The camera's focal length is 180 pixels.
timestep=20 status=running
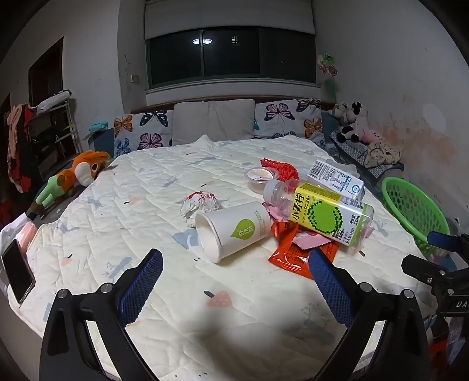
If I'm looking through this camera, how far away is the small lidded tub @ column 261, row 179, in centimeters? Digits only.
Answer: 32.6
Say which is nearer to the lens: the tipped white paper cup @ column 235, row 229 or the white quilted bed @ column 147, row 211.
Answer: tipped white paper cup
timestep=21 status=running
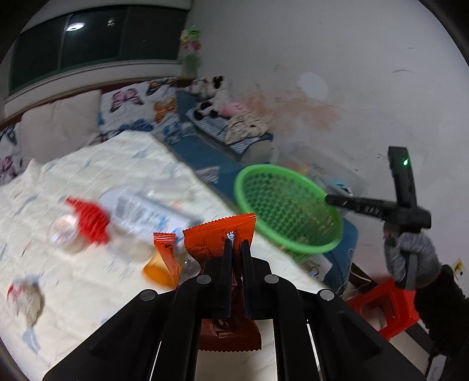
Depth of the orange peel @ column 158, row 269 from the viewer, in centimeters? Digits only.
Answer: 18.1
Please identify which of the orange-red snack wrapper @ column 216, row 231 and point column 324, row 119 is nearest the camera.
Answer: orange-red snack wrapper @ column 216, row 231
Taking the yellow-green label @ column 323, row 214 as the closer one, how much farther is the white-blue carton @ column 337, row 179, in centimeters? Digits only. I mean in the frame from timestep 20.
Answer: 6.6
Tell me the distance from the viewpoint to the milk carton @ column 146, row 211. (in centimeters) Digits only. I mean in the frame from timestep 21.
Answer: 19.1
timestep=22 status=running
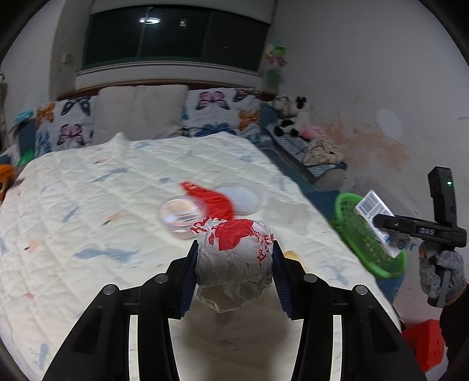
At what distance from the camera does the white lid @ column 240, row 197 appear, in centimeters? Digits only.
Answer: 33.8
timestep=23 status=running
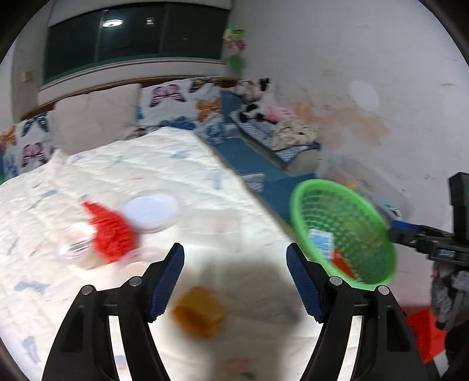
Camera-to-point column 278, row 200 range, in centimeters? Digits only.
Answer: 79.1
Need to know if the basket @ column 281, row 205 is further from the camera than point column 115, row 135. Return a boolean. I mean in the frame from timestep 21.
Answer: false
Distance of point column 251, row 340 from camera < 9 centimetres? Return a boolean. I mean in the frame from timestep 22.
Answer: false
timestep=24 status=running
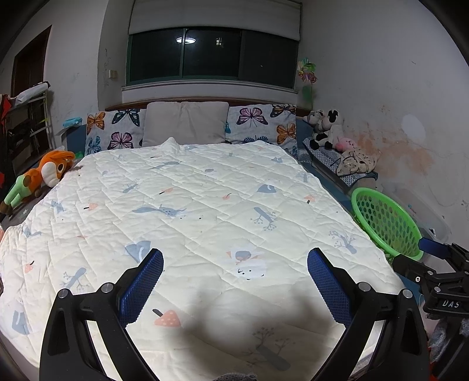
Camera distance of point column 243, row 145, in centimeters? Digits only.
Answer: 64.5
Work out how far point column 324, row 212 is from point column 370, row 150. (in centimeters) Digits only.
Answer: 106.4
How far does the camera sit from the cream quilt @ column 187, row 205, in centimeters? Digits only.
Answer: 32.5
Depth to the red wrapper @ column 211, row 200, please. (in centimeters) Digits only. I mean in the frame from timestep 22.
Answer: 24.5
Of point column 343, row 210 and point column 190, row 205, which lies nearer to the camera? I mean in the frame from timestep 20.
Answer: point column 343, row 210
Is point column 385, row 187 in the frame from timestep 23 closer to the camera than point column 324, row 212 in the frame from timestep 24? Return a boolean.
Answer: false
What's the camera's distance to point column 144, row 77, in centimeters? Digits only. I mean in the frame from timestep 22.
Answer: 132.4
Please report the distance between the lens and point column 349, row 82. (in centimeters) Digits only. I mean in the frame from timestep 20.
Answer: 114.0
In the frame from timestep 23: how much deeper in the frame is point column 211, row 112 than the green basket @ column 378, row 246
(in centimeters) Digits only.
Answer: 76.4
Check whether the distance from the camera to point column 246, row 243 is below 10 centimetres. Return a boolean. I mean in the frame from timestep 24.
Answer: false
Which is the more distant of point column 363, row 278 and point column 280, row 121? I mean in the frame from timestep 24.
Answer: point column 280, row 121
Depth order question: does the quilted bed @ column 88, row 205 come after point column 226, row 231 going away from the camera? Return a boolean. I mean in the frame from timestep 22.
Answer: true
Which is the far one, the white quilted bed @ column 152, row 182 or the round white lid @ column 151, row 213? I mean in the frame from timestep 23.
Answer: white quilted bed
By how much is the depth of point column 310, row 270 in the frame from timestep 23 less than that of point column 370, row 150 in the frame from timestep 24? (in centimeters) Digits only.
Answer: 88.2
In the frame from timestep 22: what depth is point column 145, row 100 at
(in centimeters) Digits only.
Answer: 85.4
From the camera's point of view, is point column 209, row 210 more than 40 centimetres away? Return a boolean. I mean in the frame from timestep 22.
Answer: false
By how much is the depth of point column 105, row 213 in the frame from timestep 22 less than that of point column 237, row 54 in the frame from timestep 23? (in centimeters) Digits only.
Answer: 111.9
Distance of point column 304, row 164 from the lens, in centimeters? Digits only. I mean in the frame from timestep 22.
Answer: 107.1
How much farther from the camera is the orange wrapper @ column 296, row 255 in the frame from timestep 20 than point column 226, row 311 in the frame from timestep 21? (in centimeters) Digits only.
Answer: 14.9
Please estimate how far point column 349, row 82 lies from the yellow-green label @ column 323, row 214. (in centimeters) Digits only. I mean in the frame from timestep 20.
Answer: 171.8
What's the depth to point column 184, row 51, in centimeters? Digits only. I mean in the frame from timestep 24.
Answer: 147.7
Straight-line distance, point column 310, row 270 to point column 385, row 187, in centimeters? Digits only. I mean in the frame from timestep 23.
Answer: 93.6
